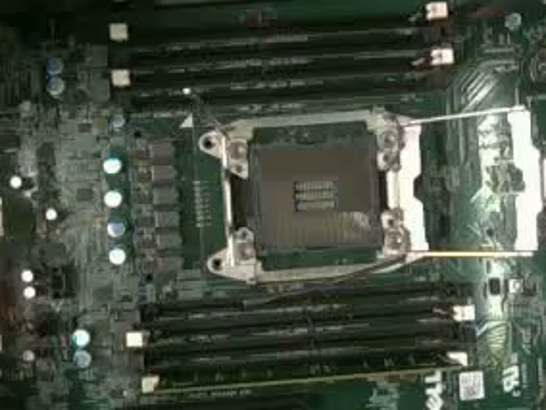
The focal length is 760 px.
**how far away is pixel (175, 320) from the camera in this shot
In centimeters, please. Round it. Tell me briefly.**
The camera is 35 centimeters from pixel (175, 320).

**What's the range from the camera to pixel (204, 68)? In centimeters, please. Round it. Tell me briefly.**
Around 35 centimeters.

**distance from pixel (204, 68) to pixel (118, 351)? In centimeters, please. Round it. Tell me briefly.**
I get 14 centimeters.

